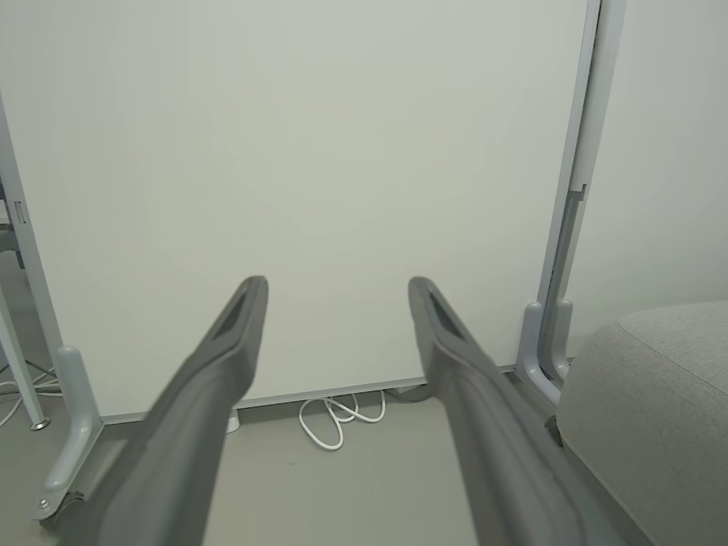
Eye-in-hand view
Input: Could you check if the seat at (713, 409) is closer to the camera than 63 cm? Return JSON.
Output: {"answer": true}
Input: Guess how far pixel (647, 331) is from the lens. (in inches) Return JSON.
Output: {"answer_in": 21.6}
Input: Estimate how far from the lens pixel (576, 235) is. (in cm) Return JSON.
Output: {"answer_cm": 82.0}
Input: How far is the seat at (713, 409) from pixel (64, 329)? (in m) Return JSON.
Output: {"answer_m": 0.975}
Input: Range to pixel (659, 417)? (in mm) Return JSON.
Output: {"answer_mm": 475}
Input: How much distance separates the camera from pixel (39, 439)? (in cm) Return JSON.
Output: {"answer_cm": 76.6}
